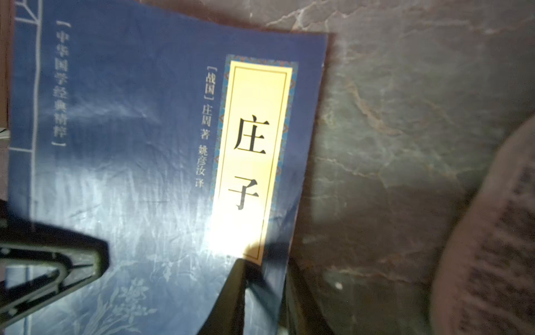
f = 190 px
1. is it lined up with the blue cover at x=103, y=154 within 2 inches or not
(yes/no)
No
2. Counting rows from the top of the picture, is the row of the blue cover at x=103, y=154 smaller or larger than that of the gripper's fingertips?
The row number is smaller for the blue cover at x=103, y=154.
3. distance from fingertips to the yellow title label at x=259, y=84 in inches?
My estimate: 3.4 inches.
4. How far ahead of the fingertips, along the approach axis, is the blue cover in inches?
Still 0.9 inches.
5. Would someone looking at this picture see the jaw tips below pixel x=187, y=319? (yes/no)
No.
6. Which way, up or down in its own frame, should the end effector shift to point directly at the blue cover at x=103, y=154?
To aim directly at the blue cover at x=103, y=154, the end effector must shift, in its own frame, up.
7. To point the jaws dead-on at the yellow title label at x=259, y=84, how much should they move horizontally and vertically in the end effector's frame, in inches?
It's 0.1 inches left and 3.2 inches up in the gripper's frame.
